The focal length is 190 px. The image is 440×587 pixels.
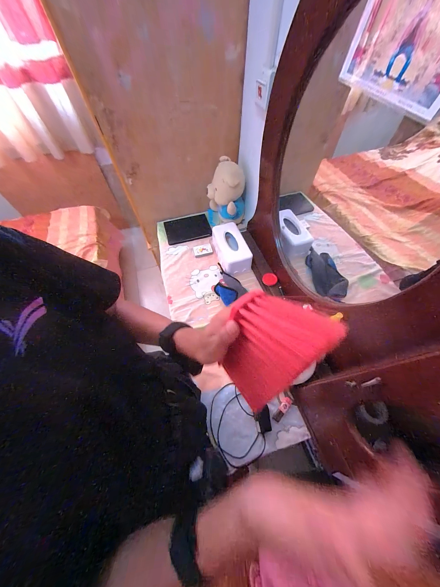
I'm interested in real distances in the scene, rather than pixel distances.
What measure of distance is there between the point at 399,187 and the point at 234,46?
1.607 meters

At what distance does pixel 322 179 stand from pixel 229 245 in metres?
1.322

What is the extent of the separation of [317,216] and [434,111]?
2.901 ft

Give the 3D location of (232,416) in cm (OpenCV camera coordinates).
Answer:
(4.0, 39.0, 61.6)

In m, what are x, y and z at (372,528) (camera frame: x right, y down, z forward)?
(0.389, 0.599, 0.494)

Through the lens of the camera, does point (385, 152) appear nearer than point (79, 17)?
No

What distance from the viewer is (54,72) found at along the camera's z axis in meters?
1.041

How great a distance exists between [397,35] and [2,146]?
1.817 meters

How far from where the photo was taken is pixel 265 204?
2.916 feet

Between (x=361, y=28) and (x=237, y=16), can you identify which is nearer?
(x=361, y=28)

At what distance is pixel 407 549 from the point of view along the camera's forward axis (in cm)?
44.2

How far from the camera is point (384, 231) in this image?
1409 millimetres

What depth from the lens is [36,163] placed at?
124.4 centimetres

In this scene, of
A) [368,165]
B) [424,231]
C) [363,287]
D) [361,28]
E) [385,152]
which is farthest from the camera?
[385,152]

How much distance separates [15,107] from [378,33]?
1.706 meters

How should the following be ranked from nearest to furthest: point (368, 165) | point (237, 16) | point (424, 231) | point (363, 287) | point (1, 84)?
point (237, 16) < point (363, 287) < point (1, 84) < point (424, 231) < point (368, 165)

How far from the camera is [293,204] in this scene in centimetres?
115.1

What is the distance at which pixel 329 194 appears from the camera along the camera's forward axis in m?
1.566

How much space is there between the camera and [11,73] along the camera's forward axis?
3.283 ft

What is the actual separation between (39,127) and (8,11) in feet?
1.390

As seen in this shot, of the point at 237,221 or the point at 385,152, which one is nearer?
the point at 237,221

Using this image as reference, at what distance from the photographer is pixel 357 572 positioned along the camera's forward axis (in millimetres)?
426

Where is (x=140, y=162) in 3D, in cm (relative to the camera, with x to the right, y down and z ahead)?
(-34.1, -55.9, 82.5)
